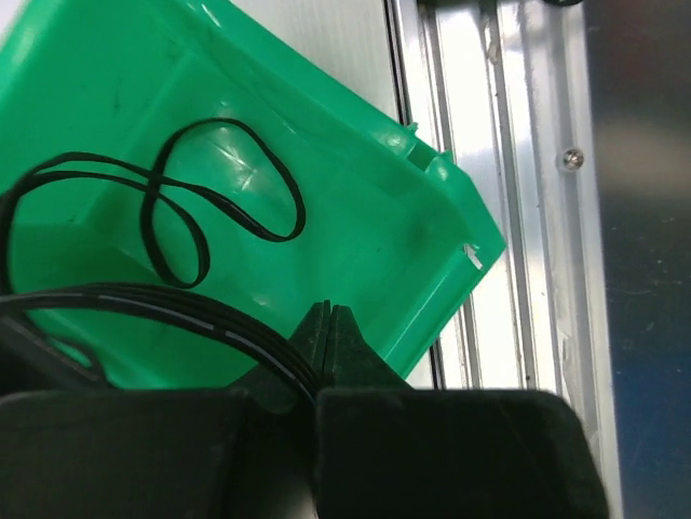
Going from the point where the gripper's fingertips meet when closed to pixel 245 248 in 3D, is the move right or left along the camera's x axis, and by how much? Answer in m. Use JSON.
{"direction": "left", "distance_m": 0.045}

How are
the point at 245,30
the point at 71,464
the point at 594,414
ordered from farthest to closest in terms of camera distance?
1. the point at 594,414
2. the point at 245,30
3. the point at 71,464

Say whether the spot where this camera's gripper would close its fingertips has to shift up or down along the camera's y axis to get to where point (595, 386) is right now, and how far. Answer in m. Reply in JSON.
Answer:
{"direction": "down", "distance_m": 0.047}

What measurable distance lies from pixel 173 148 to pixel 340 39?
96 millimetres

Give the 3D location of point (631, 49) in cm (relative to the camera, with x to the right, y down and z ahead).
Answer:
(13.5, -10.4, 20.0)

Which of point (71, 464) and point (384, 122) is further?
point (384, 122)

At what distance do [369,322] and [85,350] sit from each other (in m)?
0.119

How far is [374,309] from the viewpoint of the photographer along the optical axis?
20.9cm

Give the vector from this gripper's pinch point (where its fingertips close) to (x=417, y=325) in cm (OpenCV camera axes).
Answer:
(3.4, 0.8, 2.4)

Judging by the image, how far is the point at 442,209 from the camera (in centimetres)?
15.6

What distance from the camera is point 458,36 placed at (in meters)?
0.201

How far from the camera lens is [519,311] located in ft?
0.706

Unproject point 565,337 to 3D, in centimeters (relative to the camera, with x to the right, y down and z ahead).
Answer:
(11.1, 3.7, 21.6)

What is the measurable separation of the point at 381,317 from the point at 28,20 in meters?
0.163

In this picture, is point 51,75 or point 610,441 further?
point 610,441

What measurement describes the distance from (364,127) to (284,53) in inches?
1.28

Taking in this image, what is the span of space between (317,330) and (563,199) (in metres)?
0.157

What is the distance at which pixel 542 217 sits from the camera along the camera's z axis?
0.208m

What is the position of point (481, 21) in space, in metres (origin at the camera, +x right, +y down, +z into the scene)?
(0.063, -0.117, 0.200)

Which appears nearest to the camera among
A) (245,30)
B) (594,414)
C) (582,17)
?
(245,30)

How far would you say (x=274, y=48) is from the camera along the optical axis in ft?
0.417

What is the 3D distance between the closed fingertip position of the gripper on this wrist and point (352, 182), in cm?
8.0

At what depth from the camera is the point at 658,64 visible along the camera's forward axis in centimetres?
20.1

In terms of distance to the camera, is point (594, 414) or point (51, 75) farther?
point (594, 414)

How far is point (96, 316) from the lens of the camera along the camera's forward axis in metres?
0.148

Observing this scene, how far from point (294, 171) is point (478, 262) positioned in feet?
0.318

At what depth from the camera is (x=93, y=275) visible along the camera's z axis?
7.10 inches
